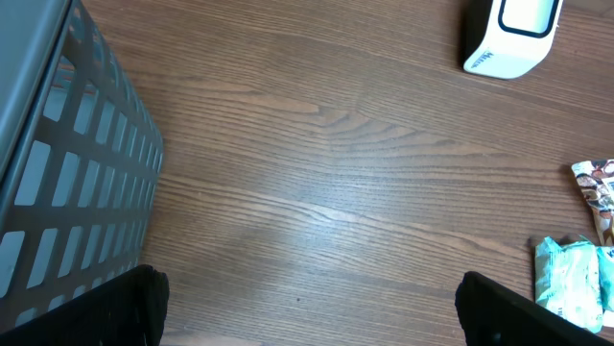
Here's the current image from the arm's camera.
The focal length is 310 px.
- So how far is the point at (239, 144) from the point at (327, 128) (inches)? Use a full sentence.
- Between the point at (239, 144) and the point at (327, 128), the distance is 4.3 inches.
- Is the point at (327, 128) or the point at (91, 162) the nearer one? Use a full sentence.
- In this photo, of the point at (327, 128) and the point at (91, 162), the one closer to the camera is the point at (91, 162).
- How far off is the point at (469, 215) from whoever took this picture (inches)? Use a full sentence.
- The camera sees the point at (469, 215) at a depth of 15.8 inches.
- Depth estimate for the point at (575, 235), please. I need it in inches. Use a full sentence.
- The image puts the point at (575, 235) at a depth of 16.5 inches.
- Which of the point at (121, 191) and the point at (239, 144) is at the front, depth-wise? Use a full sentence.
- In this photo, of the point at (121, 191) and the point at (239, 144), the one closer to the camera is the point at (121, 191).
